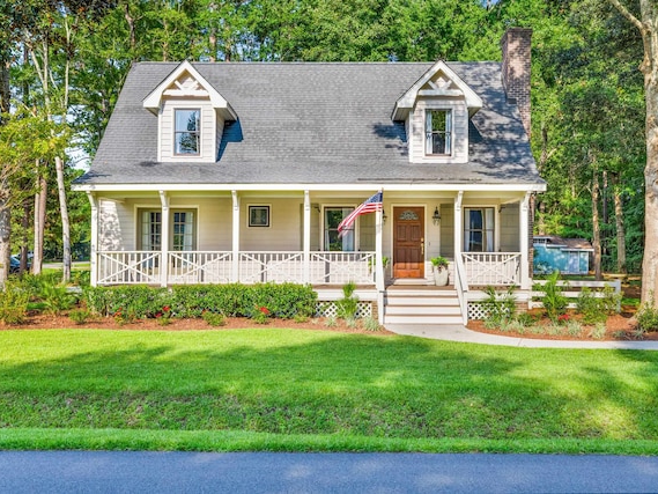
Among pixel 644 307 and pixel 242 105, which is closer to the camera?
pixel 644 307

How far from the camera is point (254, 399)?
674cm

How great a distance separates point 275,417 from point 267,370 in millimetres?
1602

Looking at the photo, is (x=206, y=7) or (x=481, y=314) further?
(x=206, y=7)

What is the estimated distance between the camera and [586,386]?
699 centimetres

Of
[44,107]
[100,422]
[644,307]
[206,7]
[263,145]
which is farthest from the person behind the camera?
[206,7]

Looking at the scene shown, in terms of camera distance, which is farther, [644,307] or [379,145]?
[379,145]

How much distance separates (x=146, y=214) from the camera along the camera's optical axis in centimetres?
1659

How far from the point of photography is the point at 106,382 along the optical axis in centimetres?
722

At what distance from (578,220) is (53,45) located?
33.8m

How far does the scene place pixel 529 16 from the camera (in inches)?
1240

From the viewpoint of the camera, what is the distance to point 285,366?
832cm

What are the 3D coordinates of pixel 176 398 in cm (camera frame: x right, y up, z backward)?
(-204, -202, -682)

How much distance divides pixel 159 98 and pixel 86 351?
857 centimetres

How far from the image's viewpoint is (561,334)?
38.1ft

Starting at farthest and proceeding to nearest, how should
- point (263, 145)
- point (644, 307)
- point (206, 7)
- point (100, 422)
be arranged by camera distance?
point (206, 7)
point (263, 145)
point (644, 307)
point (100, 422)

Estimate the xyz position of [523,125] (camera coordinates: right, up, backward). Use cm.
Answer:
(643, 402, -1690)

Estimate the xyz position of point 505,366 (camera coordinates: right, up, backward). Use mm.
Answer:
(2896, -1949, -8356)

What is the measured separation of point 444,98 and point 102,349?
1155 centimetres

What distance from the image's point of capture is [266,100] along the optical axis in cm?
1771

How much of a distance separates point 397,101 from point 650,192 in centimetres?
743

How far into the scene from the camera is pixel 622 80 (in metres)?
19.5

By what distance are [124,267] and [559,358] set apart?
11178mm
